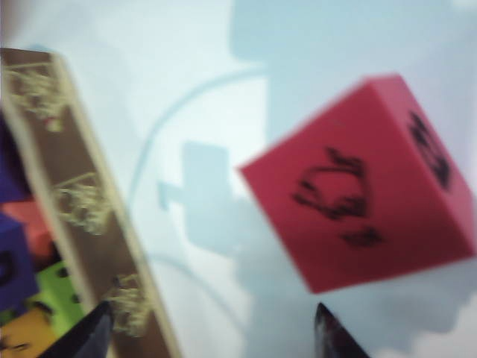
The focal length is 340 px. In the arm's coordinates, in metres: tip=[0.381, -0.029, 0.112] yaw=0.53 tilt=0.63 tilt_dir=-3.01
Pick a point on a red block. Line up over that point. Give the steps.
Red block: pixel (365, 202)
Going straight down, the gripper lands at: (319, 225)
Error right in the picture ≈ 0.030 m
Error up in the picture ≈ 0.032 m
Picture right, in the arm's axes = (cos(yaw), sin(yaw)) = (cos(0.53), sin(0.53)) = (0.863, 0.506)
Picture up, in the arm's axes = (-sin(yaw), cos(yaw)) = (-0.506, 0.863)
Move = error right × picture right + error up × picture up = 0.030 × (0.863, 0.506) + 0.032 × (-0.506, 0.863) = (0.010, 0.043) m
Goal = tip + move = (0.381, -0.029) + (0.010, 0.043) = (0.391, 0.014) m
Distance to move = √(0.010² + 0.043²) = 0.044 m
Lined up before the move (within 0.02 m)? 0.044 ≥ 0.02, so no
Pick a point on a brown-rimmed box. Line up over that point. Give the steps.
Brown-rimmed box: pixel (75, 209)
Going straight down, the gripper lands at: (319, 225)
Error right in the picture ≈ -0.146 m
Error up in the picture ≈ -0.016 m (as if seen from straight overhead; perspective puts the point's pixel above the landing spot)
Picture right, in the arm's axes = (cos(yaw), sin(yaw)) = (cos(0.53), sin(0.53)) = (0.863, 0.506)
Picture up, in the arm's axes = (-sin(yaw), cos(yaw)) = (-0.506, 0.863)
Move = error right × picture right + error up × picture up = -0.146 × (0.863, 0.506) + (-0.016) × (-0.506, 0.863) = (-0.118, -0.088) m
Goal = tip + move = (0.381, -0.029) + (-0.118, -0.088) = (0.263, -0.117) m
Distance to move = √((-0.118)² + (-0.088)²) = 0.147 m
Lined up before the move (within 0.02 m)? 0.147 ≥ 0.02, so no
